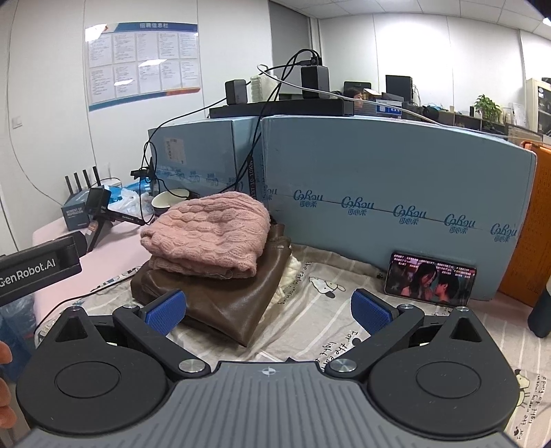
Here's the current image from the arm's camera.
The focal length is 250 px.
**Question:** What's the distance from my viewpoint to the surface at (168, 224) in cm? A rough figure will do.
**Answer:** 42

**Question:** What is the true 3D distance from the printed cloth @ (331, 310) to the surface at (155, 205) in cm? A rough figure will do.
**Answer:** 52

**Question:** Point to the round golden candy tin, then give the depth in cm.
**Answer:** round golden candy tin not found

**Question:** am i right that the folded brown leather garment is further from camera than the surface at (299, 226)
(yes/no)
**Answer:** no

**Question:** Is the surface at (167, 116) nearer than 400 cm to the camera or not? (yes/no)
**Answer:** yes

